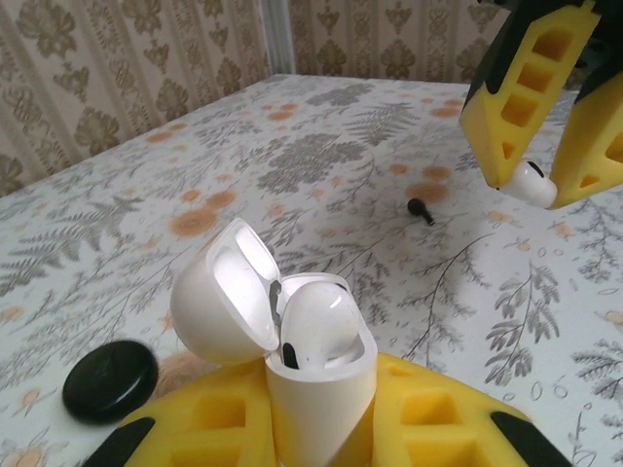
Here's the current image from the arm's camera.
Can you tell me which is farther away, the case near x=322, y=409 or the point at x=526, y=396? The point at x=526, y=396
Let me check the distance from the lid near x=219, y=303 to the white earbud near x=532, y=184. About 133 mm
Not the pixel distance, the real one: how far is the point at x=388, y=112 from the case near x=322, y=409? About 528 mm
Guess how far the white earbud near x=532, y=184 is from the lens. About 145 mm
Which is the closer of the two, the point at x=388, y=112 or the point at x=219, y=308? The point at x=219, y=308
